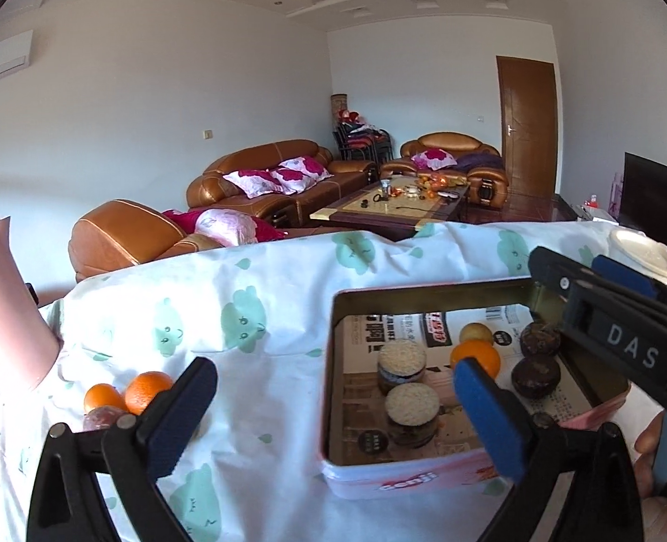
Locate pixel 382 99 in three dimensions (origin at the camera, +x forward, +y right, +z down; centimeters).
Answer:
(378.2, 74.9, -262.4)

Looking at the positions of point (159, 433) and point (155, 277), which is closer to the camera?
point (159, 433)

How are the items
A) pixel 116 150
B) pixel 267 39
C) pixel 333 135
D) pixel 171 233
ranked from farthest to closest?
pixel 333 135 > pixel 267 39 > pixel 116 150 > pixel 171 233

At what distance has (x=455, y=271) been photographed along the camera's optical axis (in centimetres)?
25.6

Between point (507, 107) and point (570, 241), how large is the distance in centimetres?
421.1

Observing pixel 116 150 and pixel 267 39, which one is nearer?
pixel 116 150

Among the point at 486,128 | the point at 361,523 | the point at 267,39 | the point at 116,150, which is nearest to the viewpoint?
the point at 361,523

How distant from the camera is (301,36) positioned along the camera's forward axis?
10.318 ft

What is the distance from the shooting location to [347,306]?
0.241 metres

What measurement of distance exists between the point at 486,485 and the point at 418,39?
187.45 inches

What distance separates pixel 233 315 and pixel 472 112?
4.350 meters

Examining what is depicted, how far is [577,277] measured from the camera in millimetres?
92

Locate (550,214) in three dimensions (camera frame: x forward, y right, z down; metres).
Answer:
(2.851, 2.786, -0.751)

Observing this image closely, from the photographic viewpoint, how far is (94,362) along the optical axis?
222 millimetres

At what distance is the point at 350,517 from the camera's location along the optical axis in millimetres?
113

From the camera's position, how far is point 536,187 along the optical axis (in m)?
3.344

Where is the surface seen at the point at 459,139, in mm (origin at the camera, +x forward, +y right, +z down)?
(3300, 1681, -1774)

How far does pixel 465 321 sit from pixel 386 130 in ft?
14.446

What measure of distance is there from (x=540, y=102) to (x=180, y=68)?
14.633ft

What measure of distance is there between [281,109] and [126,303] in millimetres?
3622

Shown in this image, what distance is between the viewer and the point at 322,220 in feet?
5.418

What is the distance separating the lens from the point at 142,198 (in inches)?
77.69

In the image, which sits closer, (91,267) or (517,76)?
(91,267)
